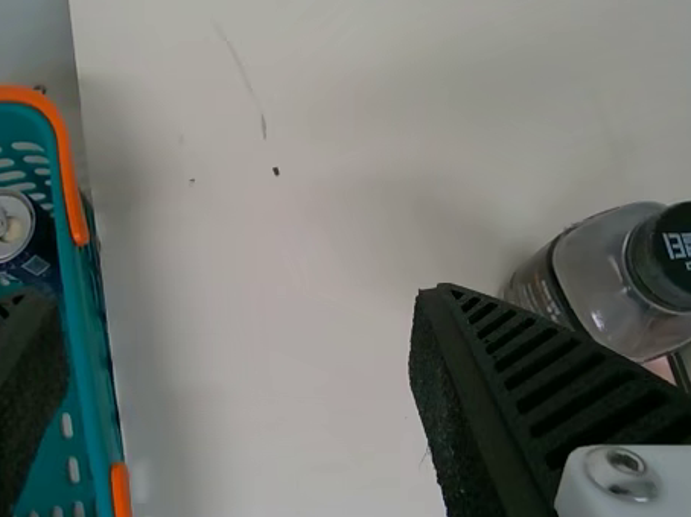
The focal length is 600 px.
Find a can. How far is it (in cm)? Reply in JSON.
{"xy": [6, 231], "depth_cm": 39.4}
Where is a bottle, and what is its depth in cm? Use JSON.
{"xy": [646, 274], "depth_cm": 21.9}
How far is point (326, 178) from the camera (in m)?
0.404
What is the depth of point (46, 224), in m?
0.408
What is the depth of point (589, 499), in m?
0.064
